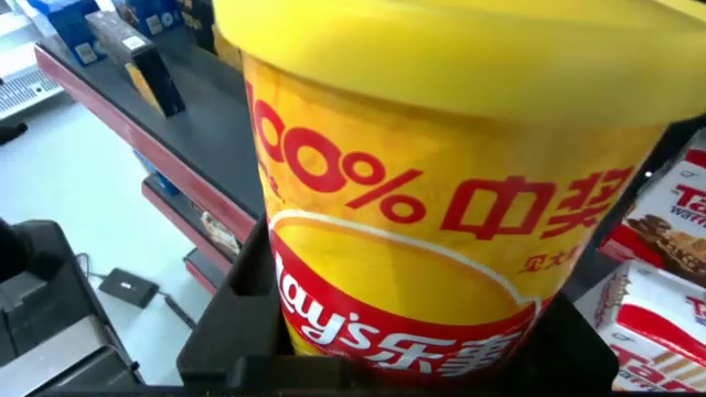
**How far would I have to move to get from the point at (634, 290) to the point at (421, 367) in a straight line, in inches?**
about 8.2in

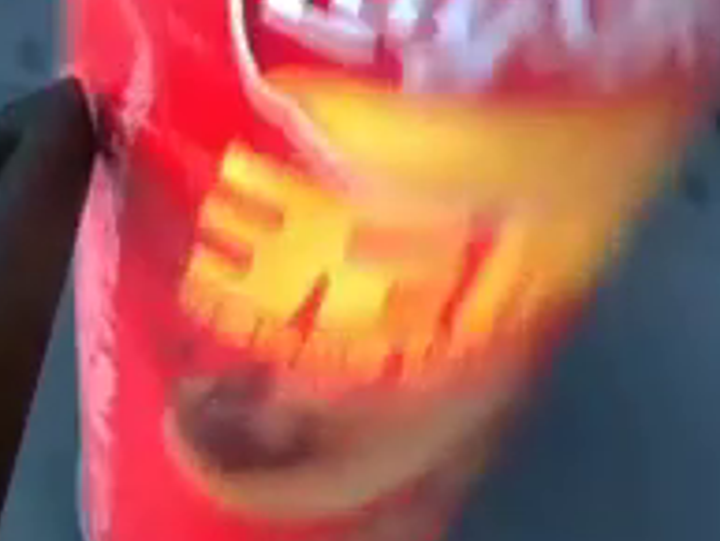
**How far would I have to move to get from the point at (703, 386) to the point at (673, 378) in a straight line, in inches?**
about 0.3in

